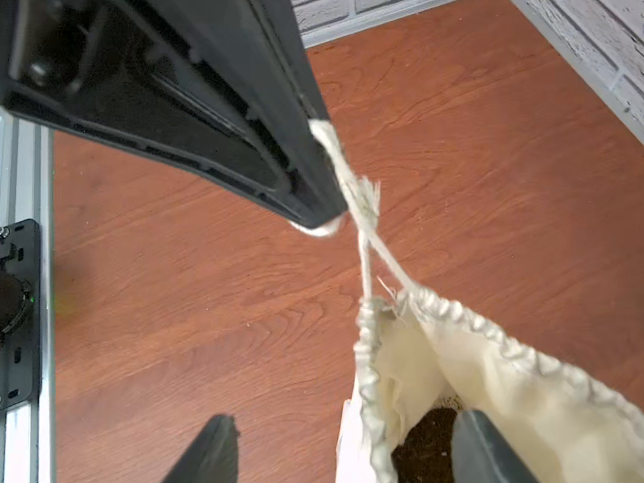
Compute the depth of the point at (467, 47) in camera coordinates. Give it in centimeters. 59.1
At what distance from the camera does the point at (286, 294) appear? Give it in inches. 18.3
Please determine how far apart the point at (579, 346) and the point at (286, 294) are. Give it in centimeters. 29.6
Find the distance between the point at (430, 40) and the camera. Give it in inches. 23.7
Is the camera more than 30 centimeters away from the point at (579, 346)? Yes
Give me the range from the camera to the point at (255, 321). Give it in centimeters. 45.9
